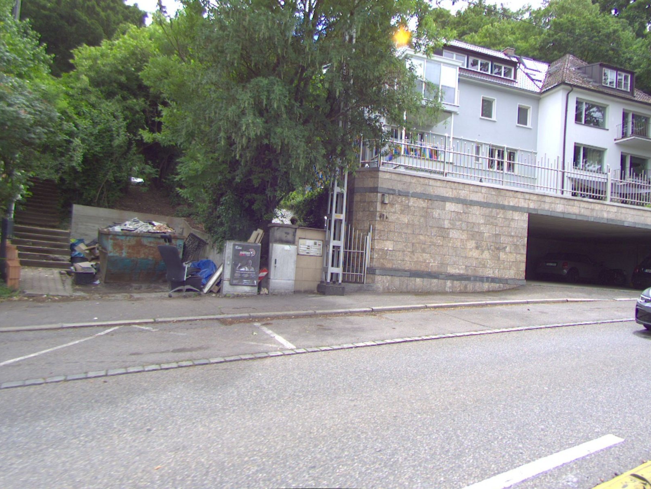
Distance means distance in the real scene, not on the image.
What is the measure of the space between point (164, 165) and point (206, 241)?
8.69 metres

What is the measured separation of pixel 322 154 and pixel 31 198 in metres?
12.3

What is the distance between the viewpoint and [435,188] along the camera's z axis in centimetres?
1188

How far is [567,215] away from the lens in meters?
13.7

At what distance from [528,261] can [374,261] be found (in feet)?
49.1

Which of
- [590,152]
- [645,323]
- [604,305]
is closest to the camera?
[645,323]

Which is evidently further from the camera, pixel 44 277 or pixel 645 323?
pixel 44 277

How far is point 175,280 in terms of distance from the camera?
9149mm

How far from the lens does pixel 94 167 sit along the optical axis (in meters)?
13.8

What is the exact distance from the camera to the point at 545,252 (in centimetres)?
2014

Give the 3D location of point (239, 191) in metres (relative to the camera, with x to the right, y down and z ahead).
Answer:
(-2.23, -1.33, 10.41)

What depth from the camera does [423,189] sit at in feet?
38.5

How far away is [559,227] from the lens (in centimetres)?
1792

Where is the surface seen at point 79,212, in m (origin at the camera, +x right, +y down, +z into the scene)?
(-8.13, -1.01, 13.14)

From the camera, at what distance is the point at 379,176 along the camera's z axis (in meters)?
11.3

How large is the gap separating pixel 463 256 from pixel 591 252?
15428 mm

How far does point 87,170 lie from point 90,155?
0.55m

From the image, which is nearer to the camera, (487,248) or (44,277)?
(44,277)

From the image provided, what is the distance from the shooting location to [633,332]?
24.4 ft

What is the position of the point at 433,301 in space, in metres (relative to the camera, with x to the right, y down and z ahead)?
(2.51, 1.28, 9.31)

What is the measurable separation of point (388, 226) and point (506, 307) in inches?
147

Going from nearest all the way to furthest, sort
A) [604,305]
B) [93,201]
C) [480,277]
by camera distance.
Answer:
[604,305], [480,277], [93,201]

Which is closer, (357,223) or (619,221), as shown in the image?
(357,223)
